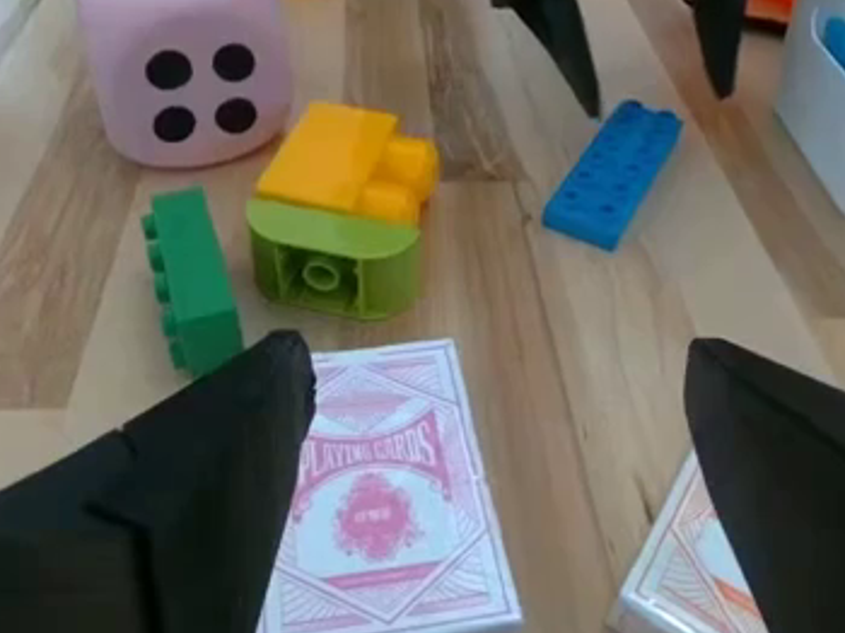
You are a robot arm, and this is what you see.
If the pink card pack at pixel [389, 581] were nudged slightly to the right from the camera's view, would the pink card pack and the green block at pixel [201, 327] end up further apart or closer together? further apart
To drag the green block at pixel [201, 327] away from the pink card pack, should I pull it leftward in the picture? yes
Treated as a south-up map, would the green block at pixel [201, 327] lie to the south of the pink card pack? yes
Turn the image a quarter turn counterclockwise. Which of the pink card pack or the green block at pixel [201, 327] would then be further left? the green block
